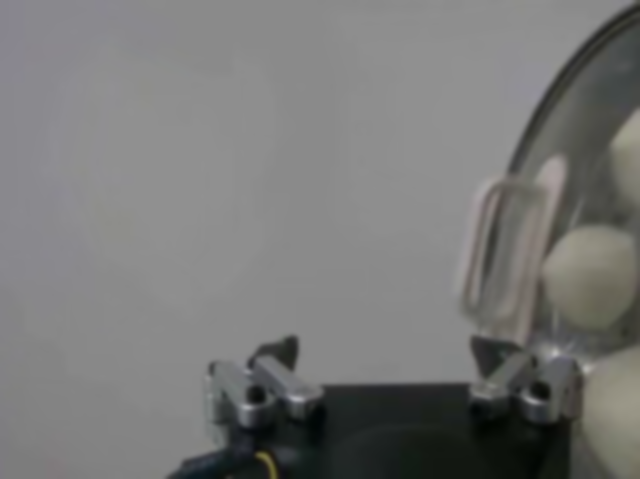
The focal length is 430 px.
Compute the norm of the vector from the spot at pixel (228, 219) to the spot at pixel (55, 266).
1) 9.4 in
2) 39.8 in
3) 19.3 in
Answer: 1
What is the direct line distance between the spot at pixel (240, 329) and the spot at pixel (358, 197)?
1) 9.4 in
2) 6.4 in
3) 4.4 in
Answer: 1
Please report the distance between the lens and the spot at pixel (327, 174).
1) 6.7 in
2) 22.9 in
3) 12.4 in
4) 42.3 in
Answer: 2
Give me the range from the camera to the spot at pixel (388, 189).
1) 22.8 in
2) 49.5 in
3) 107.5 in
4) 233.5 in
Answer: 1
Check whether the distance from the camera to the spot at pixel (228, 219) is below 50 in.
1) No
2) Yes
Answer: 2
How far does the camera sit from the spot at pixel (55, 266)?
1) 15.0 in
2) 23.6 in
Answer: 2
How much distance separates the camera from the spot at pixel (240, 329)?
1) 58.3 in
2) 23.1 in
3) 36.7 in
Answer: 2
